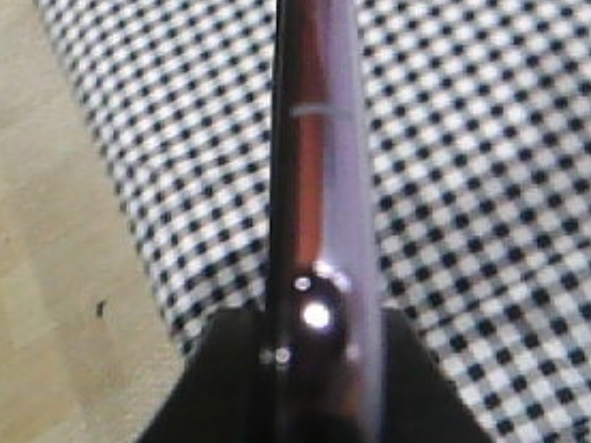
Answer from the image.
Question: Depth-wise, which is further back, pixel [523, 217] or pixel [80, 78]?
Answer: pixel [80, 78]

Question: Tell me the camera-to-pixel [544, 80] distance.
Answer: 75.8 cm

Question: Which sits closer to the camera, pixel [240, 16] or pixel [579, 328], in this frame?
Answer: pixel [579, 328]

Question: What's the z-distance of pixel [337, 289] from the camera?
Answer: 10.1 cm

